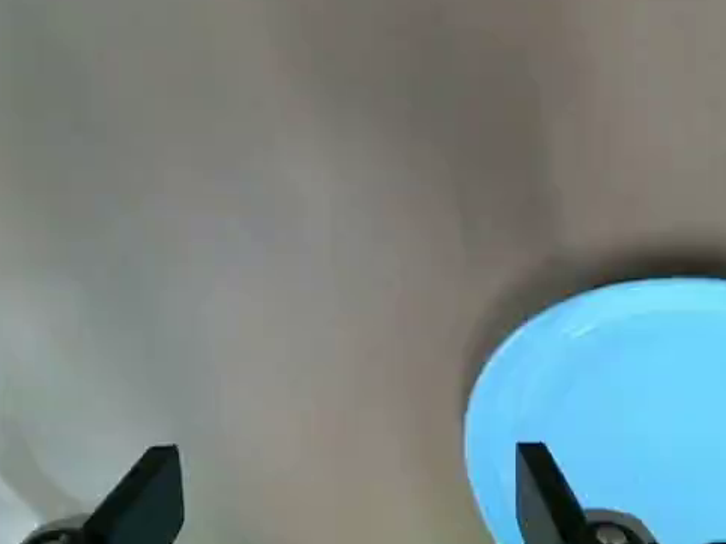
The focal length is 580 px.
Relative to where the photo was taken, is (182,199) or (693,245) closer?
(693,245)

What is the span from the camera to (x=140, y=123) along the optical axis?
1.157 ft

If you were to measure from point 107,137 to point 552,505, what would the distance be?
35.4cm

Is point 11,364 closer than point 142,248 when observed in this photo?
No

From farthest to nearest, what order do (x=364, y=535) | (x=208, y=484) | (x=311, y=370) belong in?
(x=208, y=484) > (x=364, y=535) > (x=311, y=370)

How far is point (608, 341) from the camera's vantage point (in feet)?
0.778

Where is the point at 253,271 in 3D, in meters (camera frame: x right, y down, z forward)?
(-0.064, -0.001, 0.345)

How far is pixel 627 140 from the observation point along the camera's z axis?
0.208 meters

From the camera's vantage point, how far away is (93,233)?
0.421 metres

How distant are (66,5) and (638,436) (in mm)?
392

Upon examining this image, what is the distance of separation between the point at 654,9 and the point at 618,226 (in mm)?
79

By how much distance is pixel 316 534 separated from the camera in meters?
0.405

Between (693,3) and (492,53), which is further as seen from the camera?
(492,53)

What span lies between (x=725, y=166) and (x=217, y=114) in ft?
0.798

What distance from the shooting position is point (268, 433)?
0.394 meters

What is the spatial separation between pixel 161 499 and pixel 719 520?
23.1cm

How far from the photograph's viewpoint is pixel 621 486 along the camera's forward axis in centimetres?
26.2

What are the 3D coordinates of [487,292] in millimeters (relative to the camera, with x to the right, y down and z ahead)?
(57, 9, 266)

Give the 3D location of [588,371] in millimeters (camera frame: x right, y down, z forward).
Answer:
(97, 43, 248)

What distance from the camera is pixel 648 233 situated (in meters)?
0.217

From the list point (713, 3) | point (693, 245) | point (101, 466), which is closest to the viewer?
point (713, 3)

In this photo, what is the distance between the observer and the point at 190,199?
0.352 meters

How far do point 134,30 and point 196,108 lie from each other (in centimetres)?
5.9
